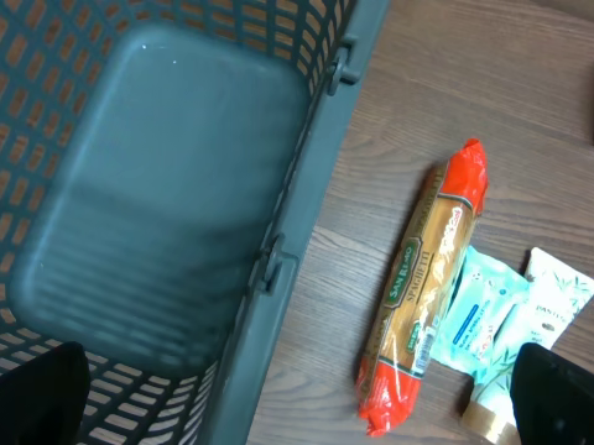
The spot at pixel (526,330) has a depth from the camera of 416 mm.
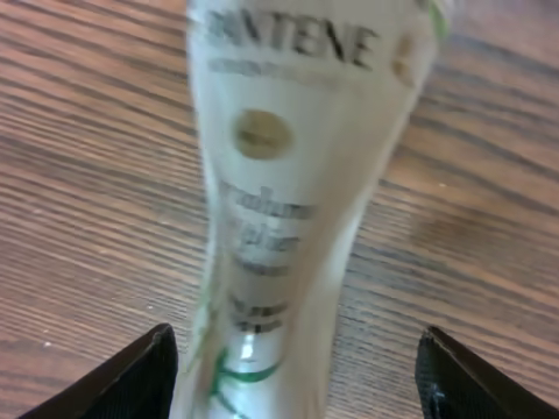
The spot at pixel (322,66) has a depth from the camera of 89 mm.
